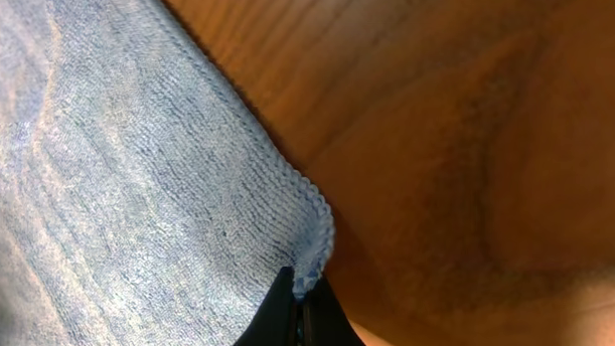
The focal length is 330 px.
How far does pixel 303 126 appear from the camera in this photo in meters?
0.088

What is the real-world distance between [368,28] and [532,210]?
0.174 feet

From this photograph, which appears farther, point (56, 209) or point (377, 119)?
point (56, 209)

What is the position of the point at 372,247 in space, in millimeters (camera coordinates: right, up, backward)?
(17, -20, -86)

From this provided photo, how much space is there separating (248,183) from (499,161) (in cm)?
6.6

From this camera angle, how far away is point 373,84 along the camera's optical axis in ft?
0.255

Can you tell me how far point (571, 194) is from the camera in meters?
0.064

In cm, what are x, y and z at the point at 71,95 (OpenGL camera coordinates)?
(-9.8, 3.2, -13.2)

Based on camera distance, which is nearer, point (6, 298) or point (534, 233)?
point (534, 233)

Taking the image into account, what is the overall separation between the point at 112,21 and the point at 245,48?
0.195ft

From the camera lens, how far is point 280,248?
0.098 meters

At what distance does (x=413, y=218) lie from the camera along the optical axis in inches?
3.13

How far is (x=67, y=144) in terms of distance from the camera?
0.140 metres

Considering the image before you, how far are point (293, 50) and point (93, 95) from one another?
91 millimetres

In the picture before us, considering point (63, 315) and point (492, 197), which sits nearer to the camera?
point (492, 197)

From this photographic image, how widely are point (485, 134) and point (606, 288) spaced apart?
3.7cm

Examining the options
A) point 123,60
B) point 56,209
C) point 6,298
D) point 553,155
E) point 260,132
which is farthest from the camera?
point 6,298

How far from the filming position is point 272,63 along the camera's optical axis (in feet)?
0.292

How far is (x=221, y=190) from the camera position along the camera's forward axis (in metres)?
0.105

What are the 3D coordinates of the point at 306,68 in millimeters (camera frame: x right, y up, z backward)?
(0, 27, -85)

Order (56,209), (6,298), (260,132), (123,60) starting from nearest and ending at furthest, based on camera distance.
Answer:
(260,132), (123,60), (56,209), (6,298)

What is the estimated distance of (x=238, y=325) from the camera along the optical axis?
112 millimetres

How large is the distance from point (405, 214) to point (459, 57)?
3.7 cm
